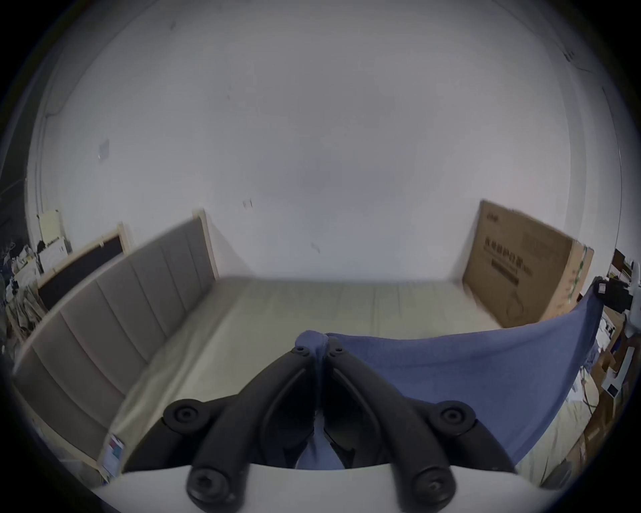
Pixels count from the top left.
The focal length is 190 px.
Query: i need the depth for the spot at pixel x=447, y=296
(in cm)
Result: Estimated at 83.2 centimetres.
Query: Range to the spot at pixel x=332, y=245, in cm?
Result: That's 94.3 centimetres.
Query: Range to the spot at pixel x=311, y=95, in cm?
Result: It's about 64.1 centimetres away.
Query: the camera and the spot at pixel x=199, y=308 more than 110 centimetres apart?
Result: No.
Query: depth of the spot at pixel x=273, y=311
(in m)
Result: Its depth is about 0.763 metres.
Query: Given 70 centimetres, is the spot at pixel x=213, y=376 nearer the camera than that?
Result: Yes.
